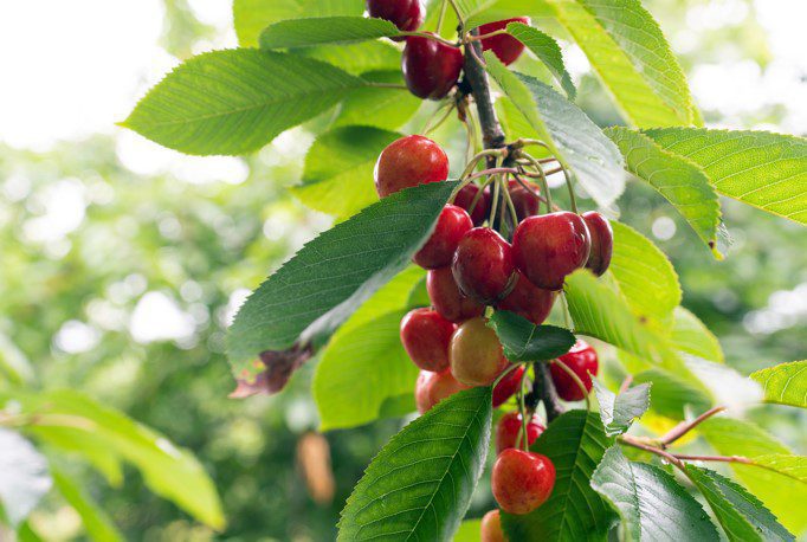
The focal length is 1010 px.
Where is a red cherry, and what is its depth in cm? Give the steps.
Pixel: (550, 247)
Endpoints: (520, 269), (585, 224)
Apparent size = √((585 - 520)² + (269 - 224)²) = 79 px
Physical size ≈ 2.2 cm
Depth = focal length × physical size / apparent size = 1010 × 2.2 / 79 = 28.1 cm
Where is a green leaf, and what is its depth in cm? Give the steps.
Pixel: (238, 101)
Endpoints: (122, 124), (361, 79)
Apparent size = √((361 - 122)² + (124 - 79)²) = 243 px
Physical size ≈ 8.5 cm
Depth = focal length × physical size / apparent size = 1010 × 8.5 / 243 = 35.3 cm
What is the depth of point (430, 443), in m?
0.29
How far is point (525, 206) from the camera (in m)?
0.33
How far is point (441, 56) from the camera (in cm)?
32.3
